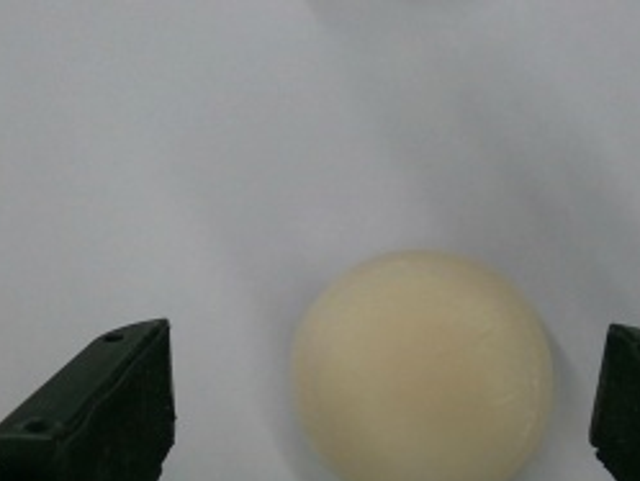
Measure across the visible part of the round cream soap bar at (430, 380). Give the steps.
Real size ≈ 7.0 cm
Edge pixels: (294, 380), (551, 380)
Size in pixels = 551 - 294 = 257 px
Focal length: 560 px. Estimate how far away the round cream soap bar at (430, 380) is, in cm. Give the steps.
Distance = focal length · real size / size in pixels = 560 · 7.0 / 257 = 15.3 cm
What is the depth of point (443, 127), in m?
0.179
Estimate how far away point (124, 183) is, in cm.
17.7
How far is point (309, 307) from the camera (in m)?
0.169
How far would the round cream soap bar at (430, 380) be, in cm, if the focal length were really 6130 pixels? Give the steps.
Distance = focal length · real size / size in pixels = 6130 · 7.0 / 257 = 167.0 cm
